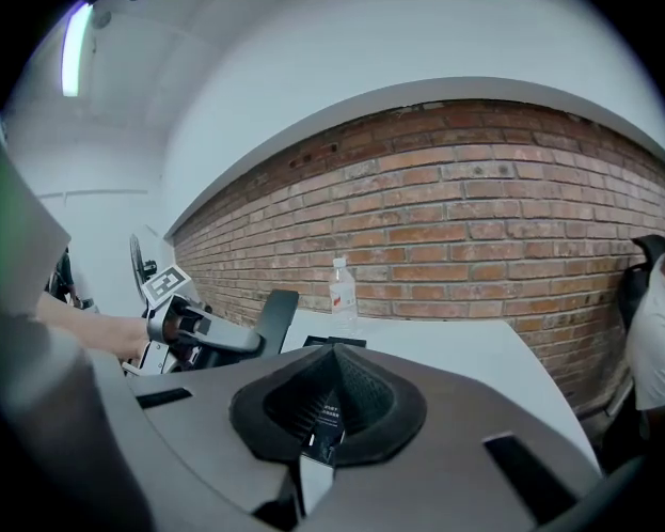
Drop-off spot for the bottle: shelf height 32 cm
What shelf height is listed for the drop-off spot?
The listed shelf height is 32 cm.
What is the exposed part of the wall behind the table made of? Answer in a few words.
Reddish-brown bricks
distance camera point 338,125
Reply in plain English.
0.493 meters from the camera.
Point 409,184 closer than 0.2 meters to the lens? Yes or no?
no
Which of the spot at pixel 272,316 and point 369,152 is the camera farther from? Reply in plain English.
Point 369,152 is more distant.
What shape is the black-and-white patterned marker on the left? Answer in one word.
Square
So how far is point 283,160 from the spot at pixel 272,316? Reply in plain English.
About 0.703 meters.
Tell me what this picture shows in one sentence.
A wide-angle view over a grey gripper shows a clear plastic bottle on a white table in front of a brick wall, with someone's arm by another device on the left.
